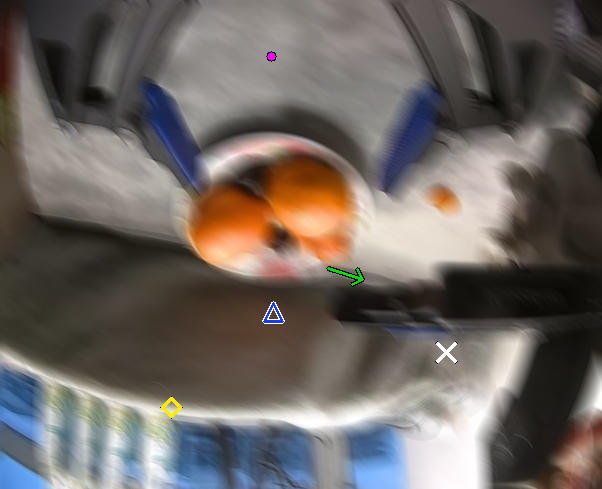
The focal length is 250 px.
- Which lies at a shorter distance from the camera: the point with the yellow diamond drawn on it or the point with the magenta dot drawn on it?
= point with the magenta dot drawn on it
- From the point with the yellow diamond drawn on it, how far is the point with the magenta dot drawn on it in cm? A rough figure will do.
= 31
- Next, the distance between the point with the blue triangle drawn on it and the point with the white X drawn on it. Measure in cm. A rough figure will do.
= 31
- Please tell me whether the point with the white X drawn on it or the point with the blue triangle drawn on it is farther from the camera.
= point with the white X drawn on it
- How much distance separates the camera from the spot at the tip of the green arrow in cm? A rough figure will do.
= 37
